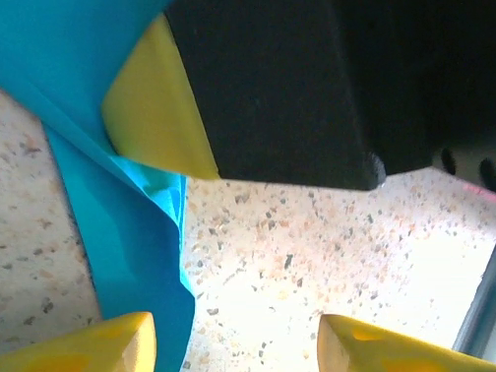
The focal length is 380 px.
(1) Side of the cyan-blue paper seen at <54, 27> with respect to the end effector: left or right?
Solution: left
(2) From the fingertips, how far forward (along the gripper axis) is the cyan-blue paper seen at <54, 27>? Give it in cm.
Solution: 4.6
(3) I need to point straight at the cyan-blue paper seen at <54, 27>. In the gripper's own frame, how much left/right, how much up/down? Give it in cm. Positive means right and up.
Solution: [-5.0, 6.6]
